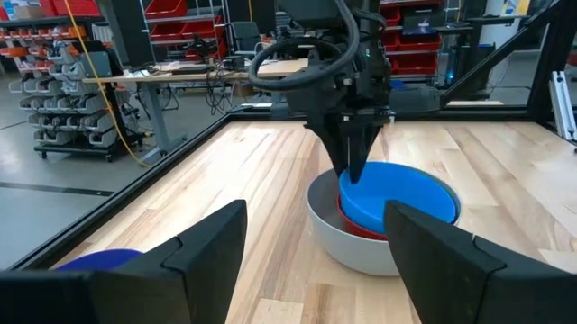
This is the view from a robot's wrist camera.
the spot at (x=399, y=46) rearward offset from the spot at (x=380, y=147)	371.1 cm
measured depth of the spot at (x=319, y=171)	50.5 cm
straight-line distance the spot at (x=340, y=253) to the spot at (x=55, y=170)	352.8 cm
